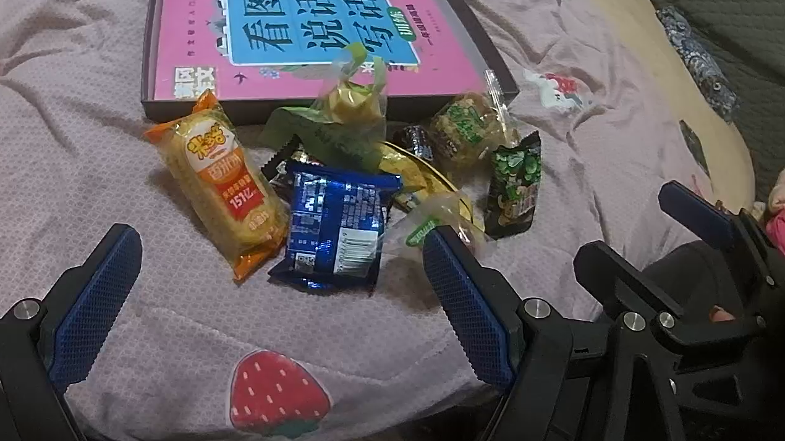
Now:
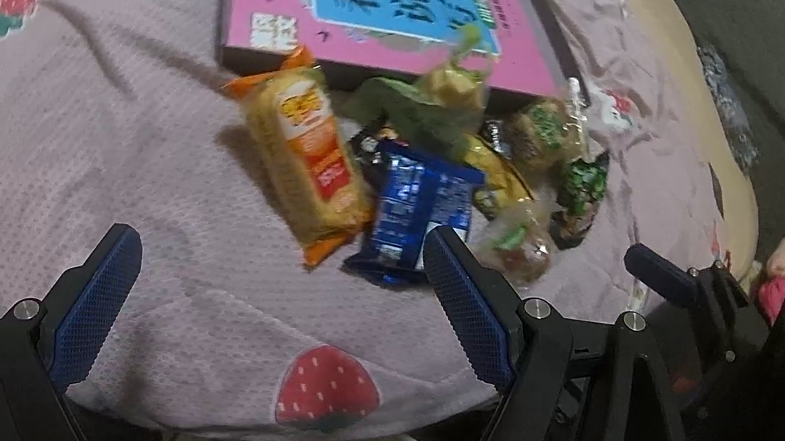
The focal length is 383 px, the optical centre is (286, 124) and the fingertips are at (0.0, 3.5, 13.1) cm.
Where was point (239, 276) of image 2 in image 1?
[177, 295]
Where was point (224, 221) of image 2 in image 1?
[159, 249]
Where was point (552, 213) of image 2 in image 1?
[483, 203]
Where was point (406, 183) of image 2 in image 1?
[311, 196]
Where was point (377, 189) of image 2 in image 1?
[291, 206]
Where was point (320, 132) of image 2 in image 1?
[226, 162]
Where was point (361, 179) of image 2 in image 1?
[276, 199]
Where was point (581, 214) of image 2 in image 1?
[517, 198]
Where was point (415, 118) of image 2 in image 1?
[325, 138]
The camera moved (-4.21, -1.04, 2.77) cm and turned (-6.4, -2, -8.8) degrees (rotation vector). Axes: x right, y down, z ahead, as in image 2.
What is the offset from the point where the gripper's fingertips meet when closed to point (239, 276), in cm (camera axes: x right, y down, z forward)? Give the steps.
Same point in image 1: (177, 295)
Lens distortion: too large to triangulate
Estimated depth ≈ 17.3 cm
Right of the camera ≈ -2.2 cm
Down from the camera ≈ 7.3 cm
Offset = (right, down, depth) − fingertips = (-2.2, 7.3, 17.3) − (0.0, 3.5, 13.1) = (-2.2, 3.8, 4.2) cm
Between the fingers? no
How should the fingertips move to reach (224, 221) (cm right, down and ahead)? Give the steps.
Same point in image 1: (159, 249)
Lens distortion: too large to triangulate
Estimated depth ≈ 18.2 cm
Right of the camera ≈ -3.0 cm
Down from the camera ≈ 4.8 cm
Offset = (right, down, depth) − fingertips = (-3.0, 4.8, 18.2) − (0.0, 3.5, 13.1) = (-3.0, 1.3, 5.1) cm
Between the fingers? no
